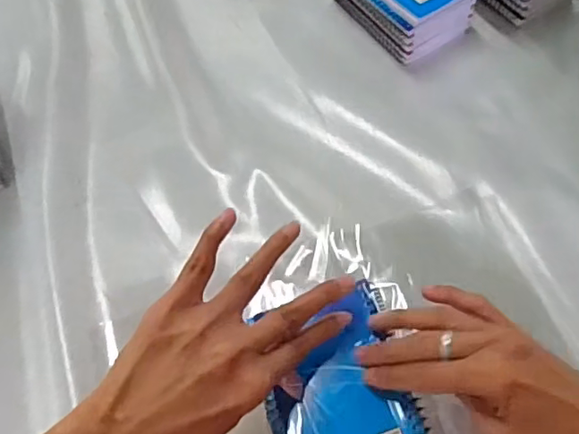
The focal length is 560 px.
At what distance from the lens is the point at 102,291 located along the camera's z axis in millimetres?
447

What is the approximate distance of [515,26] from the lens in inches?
22.34

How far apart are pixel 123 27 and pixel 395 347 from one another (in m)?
0.442

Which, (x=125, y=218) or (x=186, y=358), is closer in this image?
(x=186, y=358)

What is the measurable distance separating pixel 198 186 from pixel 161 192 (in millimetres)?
31

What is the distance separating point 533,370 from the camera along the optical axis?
11.49 inches

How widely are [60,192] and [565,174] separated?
44.1 centimetres

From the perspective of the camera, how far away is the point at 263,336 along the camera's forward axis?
31.7cm

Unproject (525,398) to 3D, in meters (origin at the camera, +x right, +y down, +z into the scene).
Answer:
(0.124, 0.096, 0.287)

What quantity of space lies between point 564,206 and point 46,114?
0.490 meters

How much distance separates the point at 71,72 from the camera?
1.900 feet

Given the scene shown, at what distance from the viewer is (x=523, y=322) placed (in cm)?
41.9

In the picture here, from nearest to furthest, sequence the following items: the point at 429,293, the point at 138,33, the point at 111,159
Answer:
the point at 429,293, the point at 111,159, the point at 138,33

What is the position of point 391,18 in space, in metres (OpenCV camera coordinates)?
(0.098, -0.192, 0.528)

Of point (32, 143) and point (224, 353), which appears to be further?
point (32, 143)

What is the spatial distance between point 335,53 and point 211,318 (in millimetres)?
355

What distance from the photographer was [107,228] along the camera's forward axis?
482mm

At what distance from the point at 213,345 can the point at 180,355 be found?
0.055 feet

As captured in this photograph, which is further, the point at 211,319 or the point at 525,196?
the point at 525,196

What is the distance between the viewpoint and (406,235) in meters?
0.465

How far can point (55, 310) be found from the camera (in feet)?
1.510

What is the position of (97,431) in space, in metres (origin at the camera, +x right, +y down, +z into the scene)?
(-0.092, 0.104, 0.291)

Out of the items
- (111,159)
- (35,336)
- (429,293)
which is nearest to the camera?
(429,293)
